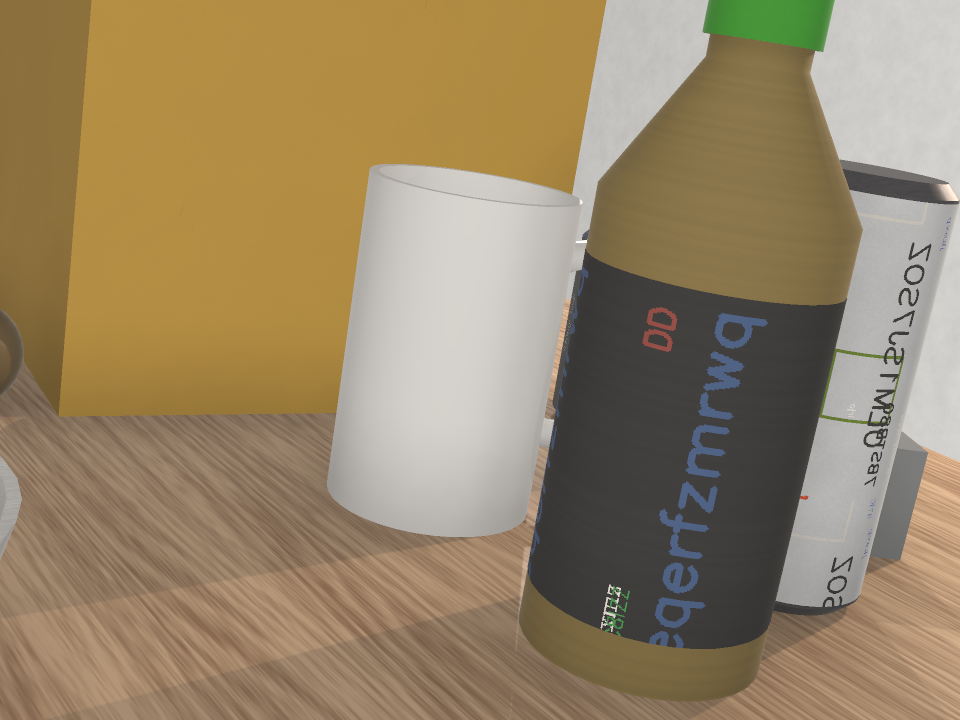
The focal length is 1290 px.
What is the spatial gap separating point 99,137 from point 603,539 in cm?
22.9

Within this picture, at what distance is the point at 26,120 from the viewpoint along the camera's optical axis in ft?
1.684

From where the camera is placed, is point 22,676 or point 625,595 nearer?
point 22,676

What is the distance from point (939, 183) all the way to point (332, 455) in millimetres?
207

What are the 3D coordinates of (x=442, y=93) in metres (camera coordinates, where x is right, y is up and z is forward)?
(-0.014, 0.102, 0.493)

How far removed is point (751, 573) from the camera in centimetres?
32.6

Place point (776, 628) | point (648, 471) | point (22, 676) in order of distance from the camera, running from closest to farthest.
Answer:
point (22, 676) < point (648, 471) < point (776, 628)

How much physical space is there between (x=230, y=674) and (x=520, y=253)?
0.500ft

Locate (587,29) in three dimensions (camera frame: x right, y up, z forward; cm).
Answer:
(4.3, 13.2, 51.6)

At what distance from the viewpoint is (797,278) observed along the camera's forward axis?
11.96 inches

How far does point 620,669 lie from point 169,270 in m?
0.227

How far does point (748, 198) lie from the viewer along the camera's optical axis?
300mm

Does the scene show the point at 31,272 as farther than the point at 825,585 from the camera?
Yes

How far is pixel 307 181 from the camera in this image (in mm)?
478

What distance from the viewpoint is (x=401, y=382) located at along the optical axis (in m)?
0.399

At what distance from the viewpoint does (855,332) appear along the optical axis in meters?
0.367

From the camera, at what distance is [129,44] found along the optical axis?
43.3 centimetres
